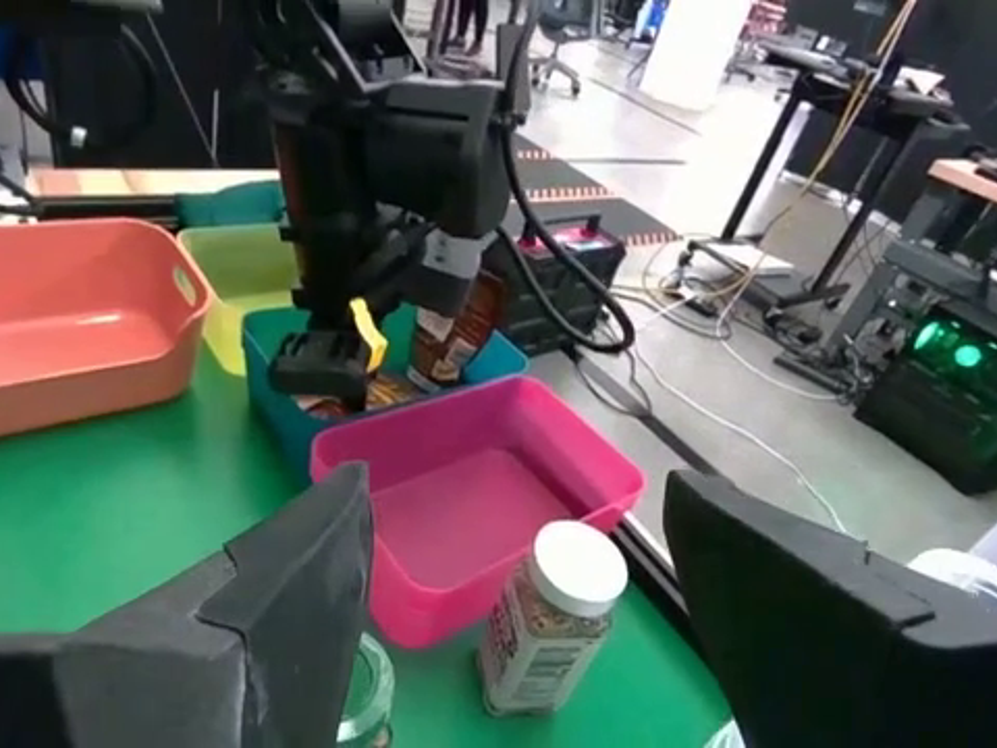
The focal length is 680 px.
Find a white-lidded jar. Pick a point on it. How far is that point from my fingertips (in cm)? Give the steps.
Where the fingertips would meet: pixel (530, 492), depth ~ 10.9 cm
White-lidded jar: pixel (547, 605), depth ~ 31.1 cm
Ahead = object depth - fingertip depth = 31.1 - 10.9 = 20.2 cm
Right of the fingertips ~ 2.7 cm
Down from the fingertips ~ 8.6 cm
Distance = sqrt(ahead**2 + right**2 + down**2) = sqrt(20.2**2 + 2.7**2 + 8.6**2) = 22.1 cm
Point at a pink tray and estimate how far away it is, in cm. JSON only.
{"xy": [484, 499], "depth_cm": 47.8}
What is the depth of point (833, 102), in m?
2.63
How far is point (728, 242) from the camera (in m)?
3.33
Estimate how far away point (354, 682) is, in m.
0.24
